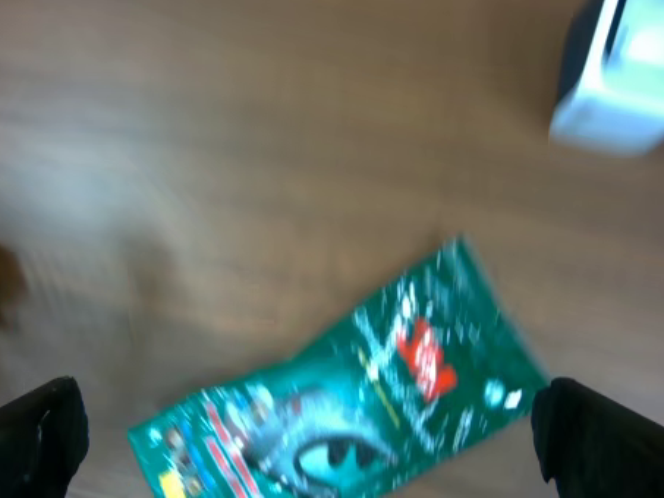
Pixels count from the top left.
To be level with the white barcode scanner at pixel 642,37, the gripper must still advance 31.1 centimeters.
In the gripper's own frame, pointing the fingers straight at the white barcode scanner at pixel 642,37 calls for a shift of 24.4 centimeters right and 5.1 centimeters up.
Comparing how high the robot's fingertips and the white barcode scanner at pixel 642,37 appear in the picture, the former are lower.
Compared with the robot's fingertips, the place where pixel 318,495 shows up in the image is lower.
